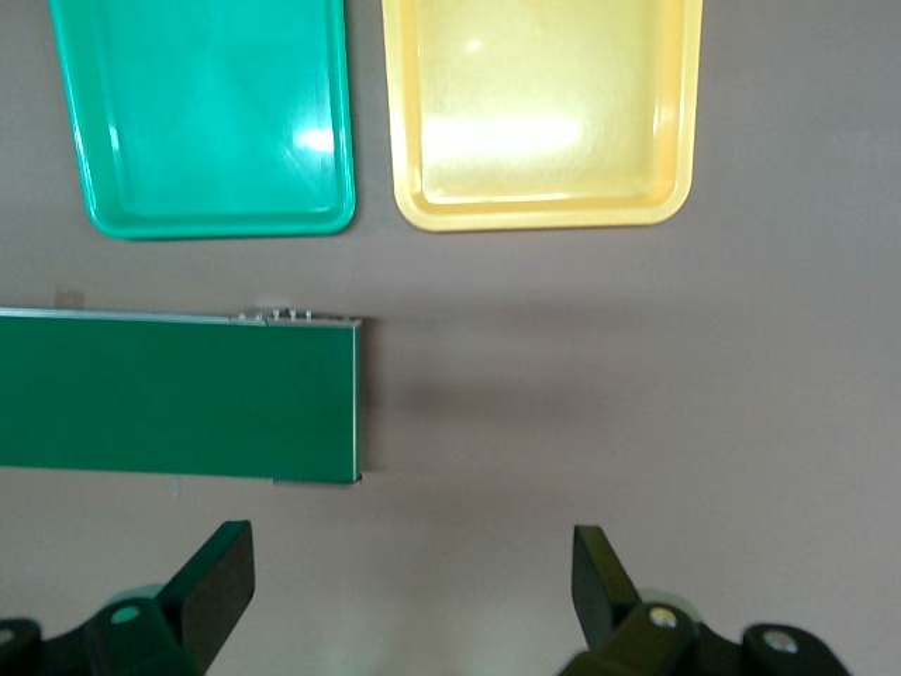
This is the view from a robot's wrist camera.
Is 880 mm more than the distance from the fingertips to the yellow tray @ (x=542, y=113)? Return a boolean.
true
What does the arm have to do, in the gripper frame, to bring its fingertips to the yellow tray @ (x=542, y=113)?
right by 95 mm, up by 227 mm and forward by 360 mm
